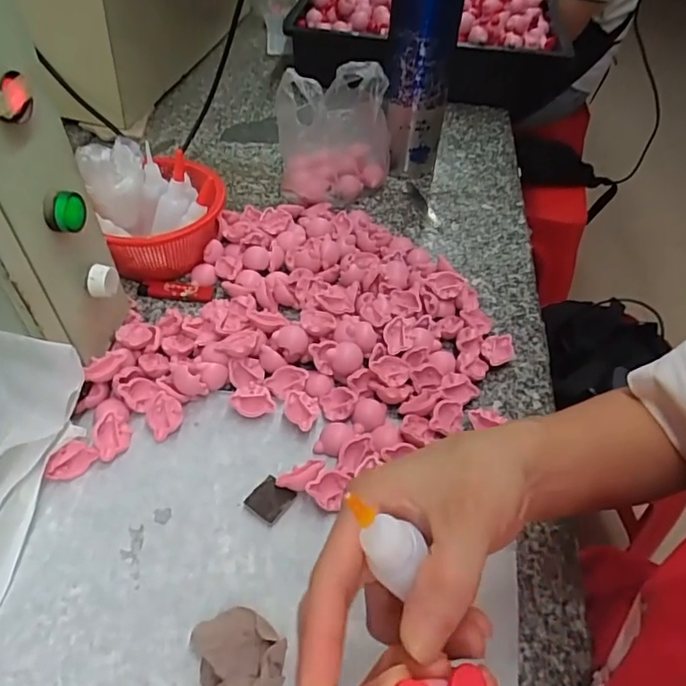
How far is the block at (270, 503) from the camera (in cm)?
39.8
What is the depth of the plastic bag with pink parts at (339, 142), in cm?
64.8
